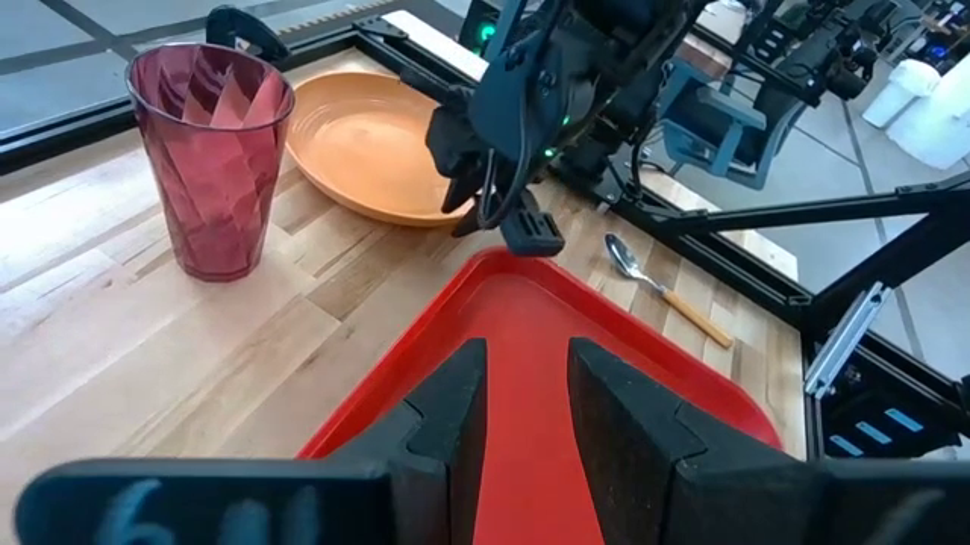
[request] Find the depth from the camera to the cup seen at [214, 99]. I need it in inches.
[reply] 13.2 in
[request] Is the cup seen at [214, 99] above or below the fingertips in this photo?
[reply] above
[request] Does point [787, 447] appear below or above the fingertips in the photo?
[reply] below
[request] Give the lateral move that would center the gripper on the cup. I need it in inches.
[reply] 7.9 in to the left
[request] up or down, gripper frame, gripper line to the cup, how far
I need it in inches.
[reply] 2.2 in up
